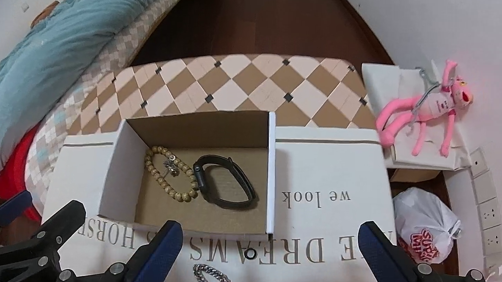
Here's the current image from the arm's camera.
Compared to 4 cm, is the black wristband wider? True or false?
True
What is the maximum extent of the black wristband?
That's around 7 cm.
Out of the black wristband and the white plastic bag, which one is the farther away?
the white plastic bag
